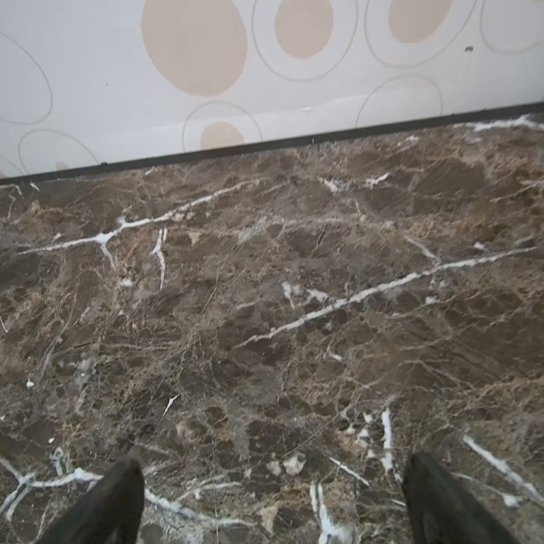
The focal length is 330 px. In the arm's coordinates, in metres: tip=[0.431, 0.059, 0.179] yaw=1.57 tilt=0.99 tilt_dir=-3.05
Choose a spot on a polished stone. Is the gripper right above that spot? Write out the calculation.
Polished stone: pixel (273, 319)
Going straight down, the gripper lands at: (304, 482)
Error right in the picture ~ -0.021 m
Error up in the picture ~ 0.119 m
Picture right, in the arm's axes = (cos(yaw), sin(yaw)) = (cos(1.57), sin(1.57)) = (0.001, 1.000)
Picture up, in the arm's axes = (-sin(yaw), cos(yaw)) = (-1.000, 0.001)
Move = error right * picture right + error up * picture up = -0.021 * (0.001, 1.000) + 0.119 * (-1.000, 0.001) = (-0.119, -0.021) m
Goal = tip + move = (0.431, 0.059) + (-0.119, -0.021) = (0.312, 0.038) m
Distance to move = sqrt((-0.119)**2 + (-0.021)**2) = 0.121 m
Lined up (within 0.02 m)? 0.121 >= 0.02, so no
